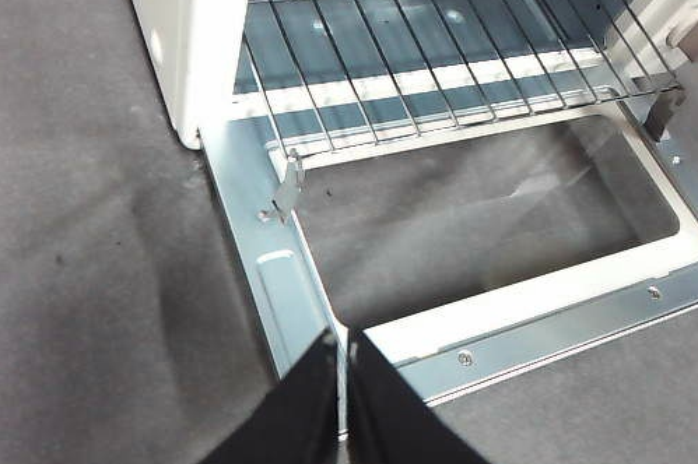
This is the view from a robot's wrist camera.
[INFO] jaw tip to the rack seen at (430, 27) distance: 14 inches
